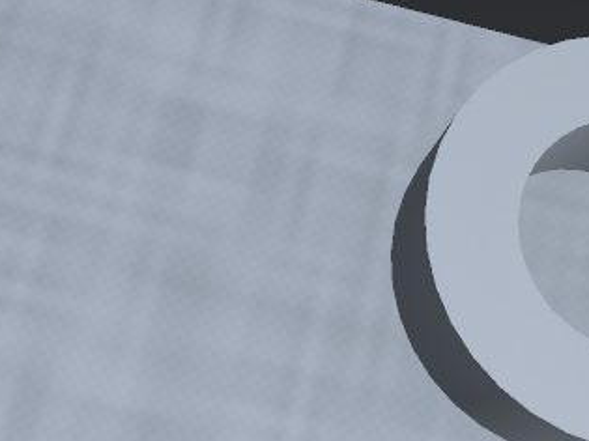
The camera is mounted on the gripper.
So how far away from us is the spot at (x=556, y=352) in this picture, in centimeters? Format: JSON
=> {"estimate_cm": 11.4}
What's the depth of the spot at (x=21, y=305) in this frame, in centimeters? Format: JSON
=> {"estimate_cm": 12.6}
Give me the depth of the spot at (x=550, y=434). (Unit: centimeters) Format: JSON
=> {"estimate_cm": 11.5}
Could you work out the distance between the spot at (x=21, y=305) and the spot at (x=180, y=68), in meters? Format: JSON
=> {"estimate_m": 0.043}
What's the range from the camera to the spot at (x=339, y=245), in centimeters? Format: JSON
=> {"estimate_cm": 13.5}
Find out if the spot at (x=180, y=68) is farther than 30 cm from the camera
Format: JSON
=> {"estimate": false}
